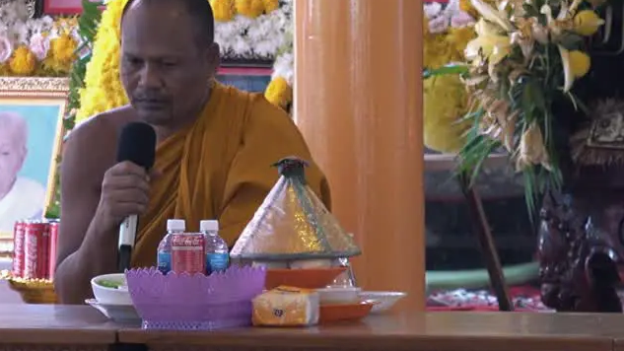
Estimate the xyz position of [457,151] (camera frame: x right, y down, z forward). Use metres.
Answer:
(0.50, -0.08, 11.53)

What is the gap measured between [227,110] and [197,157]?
0.61 ft

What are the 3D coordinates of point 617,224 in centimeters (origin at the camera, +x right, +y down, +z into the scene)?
(89, 14, 984)

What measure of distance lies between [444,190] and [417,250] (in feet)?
16.4

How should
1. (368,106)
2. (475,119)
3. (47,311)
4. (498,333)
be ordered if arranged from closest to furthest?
(498,333), (47,311), (368,106), (475,119)

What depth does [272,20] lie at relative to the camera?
13164 mm

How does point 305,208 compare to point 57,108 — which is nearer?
point 305,208

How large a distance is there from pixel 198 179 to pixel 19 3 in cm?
884

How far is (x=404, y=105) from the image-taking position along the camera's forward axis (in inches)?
353

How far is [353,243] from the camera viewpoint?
21.1 ft

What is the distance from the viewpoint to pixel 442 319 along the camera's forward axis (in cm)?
603

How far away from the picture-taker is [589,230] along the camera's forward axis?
994 centimetres

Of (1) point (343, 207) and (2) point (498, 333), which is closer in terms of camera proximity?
(2) point (498, 333)

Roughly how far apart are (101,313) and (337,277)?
46cm

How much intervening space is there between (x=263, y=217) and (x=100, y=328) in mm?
672

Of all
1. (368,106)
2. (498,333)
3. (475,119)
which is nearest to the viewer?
(498,333)

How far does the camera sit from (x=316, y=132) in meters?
8.97

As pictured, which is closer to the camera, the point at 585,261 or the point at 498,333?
the point at 498,333

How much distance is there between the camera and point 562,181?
10.0 meters

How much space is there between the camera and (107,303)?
603 centimetres

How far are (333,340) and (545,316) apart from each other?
2.44ft

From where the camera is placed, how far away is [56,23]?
52.3ft

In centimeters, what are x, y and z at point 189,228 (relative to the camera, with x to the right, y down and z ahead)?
(-27, 12, 734)
